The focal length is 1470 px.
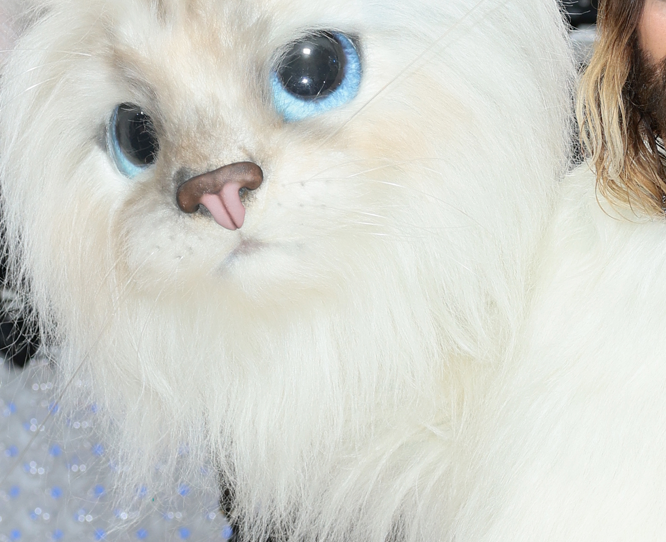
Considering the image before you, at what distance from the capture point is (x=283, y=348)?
4.34 feet

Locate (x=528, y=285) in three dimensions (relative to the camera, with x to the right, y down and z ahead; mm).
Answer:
(183, 14, 1367)

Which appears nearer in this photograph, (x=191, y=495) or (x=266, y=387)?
(x=266, y=387)

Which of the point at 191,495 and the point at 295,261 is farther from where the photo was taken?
the point at 191,495

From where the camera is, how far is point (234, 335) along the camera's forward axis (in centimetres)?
133

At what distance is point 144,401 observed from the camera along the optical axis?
4.68 ft

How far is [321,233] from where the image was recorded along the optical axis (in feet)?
4.21

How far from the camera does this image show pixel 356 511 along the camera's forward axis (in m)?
1.38

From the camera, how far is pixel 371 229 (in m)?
1.29

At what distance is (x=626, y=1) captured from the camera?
4.64ft

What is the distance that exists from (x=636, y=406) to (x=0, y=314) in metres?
1.05

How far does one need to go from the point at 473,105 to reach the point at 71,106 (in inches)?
14.8

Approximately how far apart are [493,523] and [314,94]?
16.2 inches

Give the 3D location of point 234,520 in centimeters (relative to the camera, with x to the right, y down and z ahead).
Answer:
(-10, 25, 152)

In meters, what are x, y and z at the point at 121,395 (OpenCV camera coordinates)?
(-0.20, 0.12, 1.44)

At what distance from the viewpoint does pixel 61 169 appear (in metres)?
1.42

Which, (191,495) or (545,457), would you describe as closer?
(545,457)

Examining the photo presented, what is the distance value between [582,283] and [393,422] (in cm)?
22

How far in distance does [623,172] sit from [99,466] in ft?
6.21

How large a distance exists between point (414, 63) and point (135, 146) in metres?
0.27

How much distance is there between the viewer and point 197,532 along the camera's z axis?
3218 mm
